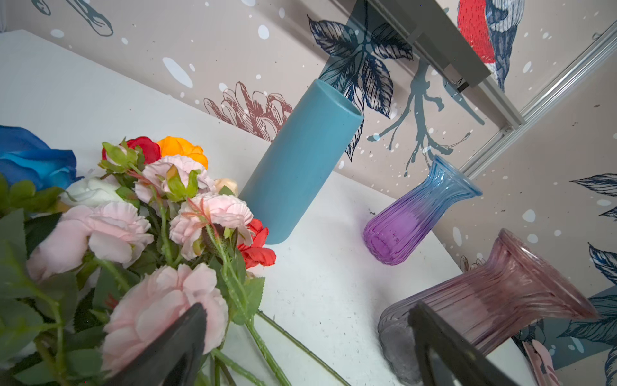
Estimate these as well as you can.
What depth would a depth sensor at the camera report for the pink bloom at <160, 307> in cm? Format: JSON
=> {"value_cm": 13.2}
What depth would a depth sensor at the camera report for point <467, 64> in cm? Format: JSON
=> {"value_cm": 41.0}
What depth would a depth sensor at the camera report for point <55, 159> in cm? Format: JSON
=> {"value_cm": 16.1}
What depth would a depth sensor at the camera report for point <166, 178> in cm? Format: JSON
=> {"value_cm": 19.5}
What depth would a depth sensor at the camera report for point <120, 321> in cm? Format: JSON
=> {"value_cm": 12.9}
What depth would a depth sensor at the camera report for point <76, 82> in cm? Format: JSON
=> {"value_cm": 34.8}
